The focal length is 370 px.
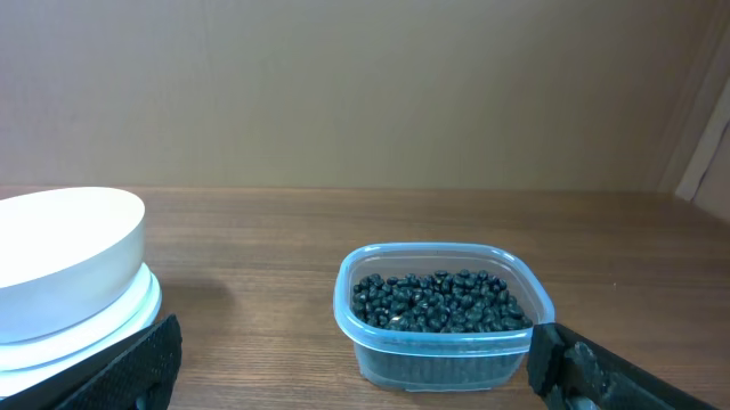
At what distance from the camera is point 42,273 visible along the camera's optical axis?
24.5cm

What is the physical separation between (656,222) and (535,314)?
1.341 ft

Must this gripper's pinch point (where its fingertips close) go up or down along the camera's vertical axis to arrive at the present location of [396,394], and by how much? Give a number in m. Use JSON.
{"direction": "down", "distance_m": 0.113}

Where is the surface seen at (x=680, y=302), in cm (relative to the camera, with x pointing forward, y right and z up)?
(38.6, 33.7, -10.4)

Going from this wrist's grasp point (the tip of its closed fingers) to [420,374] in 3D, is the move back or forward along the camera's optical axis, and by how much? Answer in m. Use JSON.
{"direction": "forward", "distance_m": 0.167}

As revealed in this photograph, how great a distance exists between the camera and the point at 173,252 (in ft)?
1.492

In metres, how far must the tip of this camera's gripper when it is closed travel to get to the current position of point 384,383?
0.210

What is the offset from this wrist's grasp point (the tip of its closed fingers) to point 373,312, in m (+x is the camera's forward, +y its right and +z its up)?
(0.201, 0.010, -0.052)

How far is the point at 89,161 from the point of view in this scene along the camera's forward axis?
0.614 m

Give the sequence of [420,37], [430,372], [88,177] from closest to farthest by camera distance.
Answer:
[430,372] < [420,37] < [88,177]

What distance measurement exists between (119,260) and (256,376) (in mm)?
144

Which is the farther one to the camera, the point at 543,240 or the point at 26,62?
the point at 26,62

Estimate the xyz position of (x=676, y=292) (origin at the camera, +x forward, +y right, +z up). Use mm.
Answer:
(400, 345, -96)

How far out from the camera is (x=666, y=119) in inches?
23.30

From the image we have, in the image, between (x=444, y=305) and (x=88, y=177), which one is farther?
(x=88, y=177)

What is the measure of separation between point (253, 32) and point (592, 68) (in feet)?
1.670

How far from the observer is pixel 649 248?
1.573ft

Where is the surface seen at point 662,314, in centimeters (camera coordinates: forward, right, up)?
(36.9, 30.3, -11.1)

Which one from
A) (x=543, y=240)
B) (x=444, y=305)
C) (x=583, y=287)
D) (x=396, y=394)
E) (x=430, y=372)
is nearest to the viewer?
(x=430, y=372)

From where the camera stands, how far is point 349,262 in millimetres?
318

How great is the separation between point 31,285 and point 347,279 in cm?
21.5

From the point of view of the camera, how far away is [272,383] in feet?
0.963

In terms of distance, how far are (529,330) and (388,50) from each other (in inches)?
17.19

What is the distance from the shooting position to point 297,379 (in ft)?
0.974

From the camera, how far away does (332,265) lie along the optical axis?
43.6 cm

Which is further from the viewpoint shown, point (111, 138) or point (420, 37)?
point (111, 138)

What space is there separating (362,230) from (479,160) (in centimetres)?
25.2
